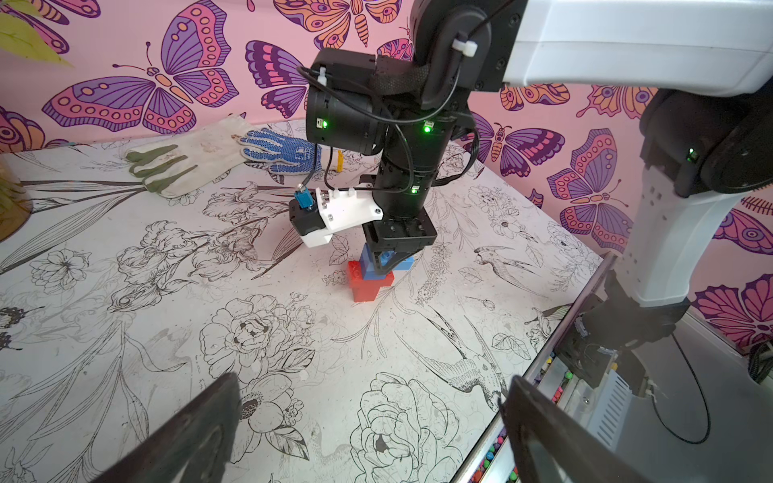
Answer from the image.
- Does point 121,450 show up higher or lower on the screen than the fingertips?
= lower
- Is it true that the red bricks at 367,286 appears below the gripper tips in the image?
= no
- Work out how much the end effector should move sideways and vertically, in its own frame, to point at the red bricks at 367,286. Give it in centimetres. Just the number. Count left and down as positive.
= [+1.0, +14.7]
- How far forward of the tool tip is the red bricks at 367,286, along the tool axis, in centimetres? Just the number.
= 25.3
